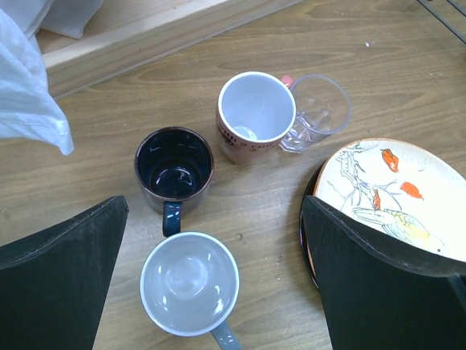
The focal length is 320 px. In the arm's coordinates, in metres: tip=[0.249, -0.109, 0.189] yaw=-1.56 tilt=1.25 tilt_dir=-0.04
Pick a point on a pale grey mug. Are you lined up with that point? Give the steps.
Pale grey mug: pixel (190, 274)
Going straight down, the gripper lands at: (202, 232)
Error right in the picture: about -0.005 m
Error up in the picture: about -0.027 m
Picture right, in the arm's axes = (cos(yaw), sin(yaw)) = (cos(-1.56), sin(-1.56)) = (0.011, -1.000)
Picture up, in the arm's axes = (-sin(yaw), cos(yaw)) = (1.000, 0.011)
Move = error right * picture right + error up * picture up = -0.005 * (0.011, -1.000) + (-0.027) * (1.000, 0.011) = (-0.027, 0.005) m
Goal = tip + move = (0.249, -0.109) + (-0.027, 0.005) = (0.222, -0.104) m
Length of the move = sqrt((-0.027)^2 + 0.005^2) = 0.027 m
Lined up (within 0.02 m)? 0.027 >= 0.02, so no
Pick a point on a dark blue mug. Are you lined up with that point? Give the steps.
Dark blue mug: pixel (174, 164)
Going straight down, the gripper lands at: (202, 232)
Error right in the picture: about -0.025 m
Error up in the picture: about 0.076 m
Picture right, in the arm's axes = (cos(yaw), sin(yaw)) = (cos(-1.56), sin(-1.56)) = (0.011, -1.000)
Picture up, in the arm's axes = (-sin(yaw), cos(yaw)) = (1.000, 0.011)
Move = error right * picture right + error up * picture up = -0.025 * (0.011, -1.000) + 0.076 * (1.000, 0.011) = (0.076, 0.026) m
Goal = tip + move = (0.249, -0.109) + (0.076, 0.026) = (0.325, -0.083) m
Length of the move = sqrt(0.076^2 + 0.026^2) = 0.080 m
Lined up (within 0.02 m)? 0.080 >= 0.02, so no
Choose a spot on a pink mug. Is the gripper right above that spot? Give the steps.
Pink mug: pixel (256, 108)
Going straight down, the gripper lands at: (202, 232)
Error right in the picture: about 0.054 m
Error up in the picture: about 0.131 m
Picture right, in the arm's axes = (cos(yaw), sin(yaw)) = (cos(-1.56), sin(-1.56)) = (0.011, -1.000)
Picture up, in the arm's axes = (-sin(yaw), cos(yaw)) = (1.000, 0.011)
Move = error right * picture right + error up * picture up = 0.054 * (0.011, -1.000) + 0.131 * (1.000, 0.011) = (0.132, -0.053) m
Goal = tip + move = (0.249, -0.109) + (0.132, -0.053) = (0.381, -0.162) m
Length of the move = sqrt(0.132^2 + (-0.053)^2) = 0.142 m
Lined up (within 0.02 m)? 0.142 >= 0.02, so no
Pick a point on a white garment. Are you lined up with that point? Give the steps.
White garment: pixel (12, 104)
Going straight down, the gripper lands at: (202, 232)
Error right in the picture: about -0.096 m
Error up in the picture: about 0.042 m
Picture right, in the arm's axes = (cos(yaw), sin(yaw)) = (cos(-1.56), sin(-1.56)) = (0.011, -1.000)
Picture up, in the arm's axes = (-sin(yaw), cos(yaw)) = (1.000, 0.011)
Move = error right * picture right + error up * picture up = -0.096 * (0.011, -1.000) + 0.042 * (1.000, 0.011) = (0.041, 0.096) m
Goal = tip + move = (0.249, -0.109) + (0.041, 0.096) = (0.290, -0.013) m
Length of the move = sqrt(0.041^2 + 0.096^2) = 0.104 m
Lined up (within 0.02 m)? 0.104 >= 0.02, so no
